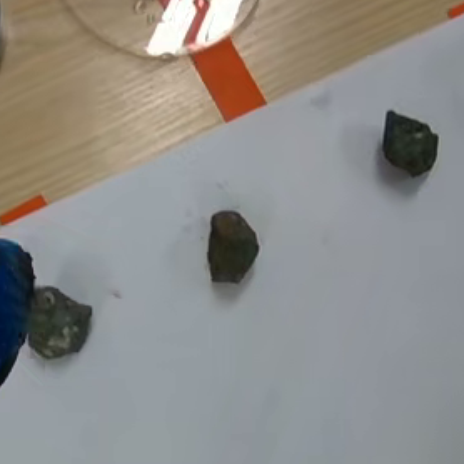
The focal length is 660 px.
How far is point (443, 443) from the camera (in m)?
0.256
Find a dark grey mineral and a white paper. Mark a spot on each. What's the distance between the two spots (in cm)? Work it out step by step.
Dark grey mineral: pixel (411, 144), depth ≈ 26.2 cm
White paper: pixel (292, 461), depth ≈ 25.0 cm
Gap across the image ≈ 13.2 cm
Depth gap = 26.2 − 25.0 = 1.2 cm
Distance = √(gap across the image² + depth gap²) = √(13.2² + 1.2²) = 13.3 cm
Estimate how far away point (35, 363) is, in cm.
24.9
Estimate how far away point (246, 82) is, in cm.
28.0
